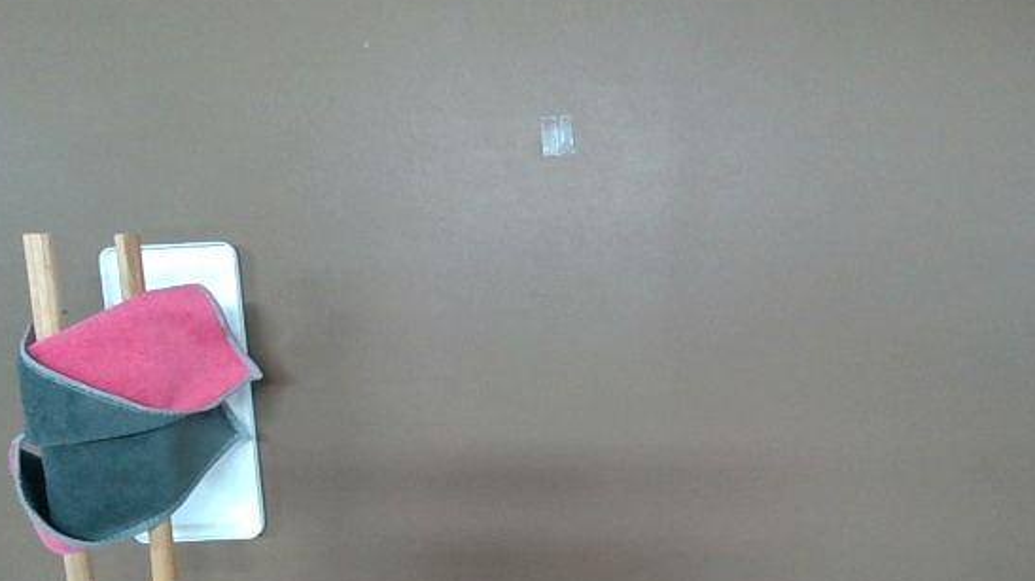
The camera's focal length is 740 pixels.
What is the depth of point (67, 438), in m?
0.45
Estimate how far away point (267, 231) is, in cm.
57.5
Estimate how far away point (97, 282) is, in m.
0.58
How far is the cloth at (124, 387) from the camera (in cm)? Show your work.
Physical size ~ 14.1 cm
Edges: (100, 313), (166, 516)
Size in pixels = sqrt((166 - 100)**2 + (516 - 313)**2) = 213 px
Distance = focal length * physical size / size in pixels = 740 * 14.1 / 213 = 49.0 cm
